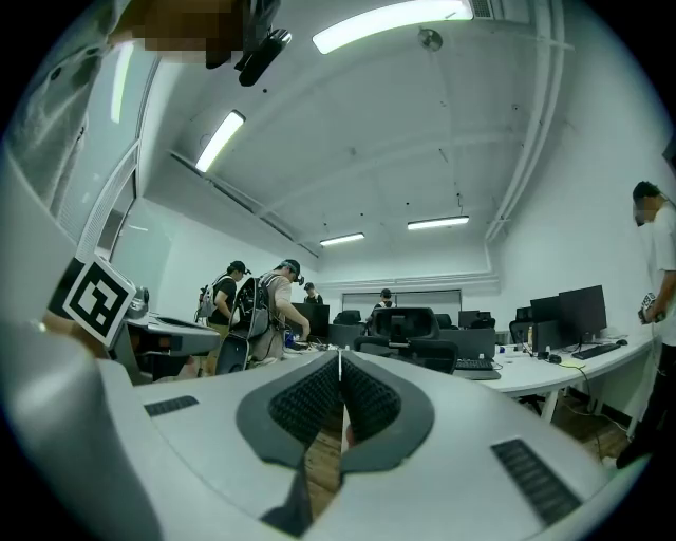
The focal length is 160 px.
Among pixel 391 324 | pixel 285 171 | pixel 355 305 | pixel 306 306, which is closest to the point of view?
pixel 391 324

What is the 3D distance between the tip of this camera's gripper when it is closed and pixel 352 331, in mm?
1544

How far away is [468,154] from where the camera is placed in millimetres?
1804

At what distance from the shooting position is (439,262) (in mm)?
3700

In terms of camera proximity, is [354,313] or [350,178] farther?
[350,178]

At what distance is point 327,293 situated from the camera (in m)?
5.372

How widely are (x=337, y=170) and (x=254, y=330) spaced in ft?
9.052

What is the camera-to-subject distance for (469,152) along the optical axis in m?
1.765

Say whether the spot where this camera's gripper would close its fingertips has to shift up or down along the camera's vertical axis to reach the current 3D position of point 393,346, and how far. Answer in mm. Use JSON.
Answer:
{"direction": "down", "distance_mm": 296}

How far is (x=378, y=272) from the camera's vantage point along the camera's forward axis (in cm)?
452.5

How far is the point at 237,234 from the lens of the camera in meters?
3.343

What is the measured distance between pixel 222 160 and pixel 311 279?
4.087 metres

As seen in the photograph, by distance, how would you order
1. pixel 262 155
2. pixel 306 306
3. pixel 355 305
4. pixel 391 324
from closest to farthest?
pixel 391 324
pixel 306 306
pixel 262 155
pixel 355 305

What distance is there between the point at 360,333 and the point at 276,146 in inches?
119.84

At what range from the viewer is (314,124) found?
1.841 meters

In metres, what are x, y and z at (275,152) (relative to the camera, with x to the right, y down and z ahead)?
(-1.101, -2.023, 2.298)

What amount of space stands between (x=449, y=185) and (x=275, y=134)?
321.3 centimetres

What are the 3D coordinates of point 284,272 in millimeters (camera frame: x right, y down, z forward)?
(-474, 23, 1356)

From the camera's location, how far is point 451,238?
3.601m

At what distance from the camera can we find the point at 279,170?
8.748 feet

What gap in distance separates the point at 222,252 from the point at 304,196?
2173 millimetres

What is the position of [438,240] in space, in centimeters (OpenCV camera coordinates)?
(263.0, -76.6, 377.4)

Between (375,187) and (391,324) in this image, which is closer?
(391,324)

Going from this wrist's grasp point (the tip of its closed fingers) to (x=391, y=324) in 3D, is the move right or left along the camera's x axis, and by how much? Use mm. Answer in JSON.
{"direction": "right", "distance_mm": 241}

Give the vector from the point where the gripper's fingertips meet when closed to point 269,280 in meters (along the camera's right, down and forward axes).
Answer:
(-0.531, 0.033, 1.080)

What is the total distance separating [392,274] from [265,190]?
3810mm

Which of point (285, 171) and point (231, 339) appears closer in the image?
point (231, 339)
